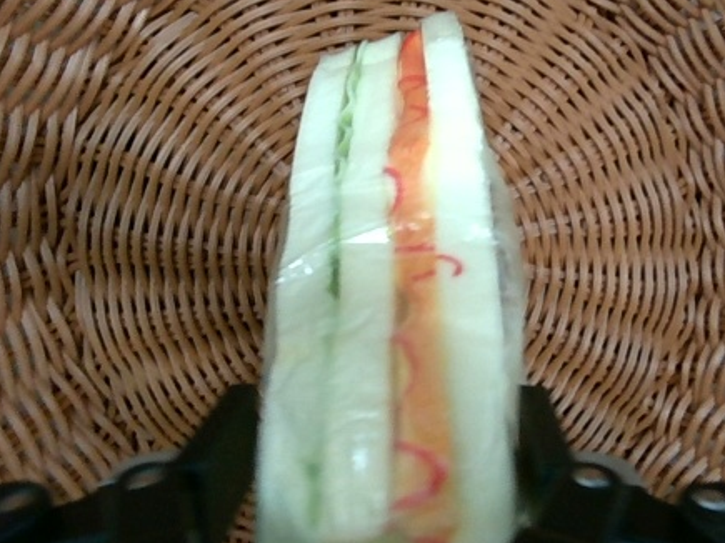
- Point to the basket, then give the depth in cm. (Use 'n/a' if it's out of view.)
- (702, 129), 21.3 cm
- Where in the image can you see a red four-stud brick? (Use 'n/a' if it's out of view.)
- n/a
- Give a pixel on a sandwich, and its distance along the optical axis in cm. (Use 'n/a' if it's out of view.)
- (394, 297), 14.2 cm
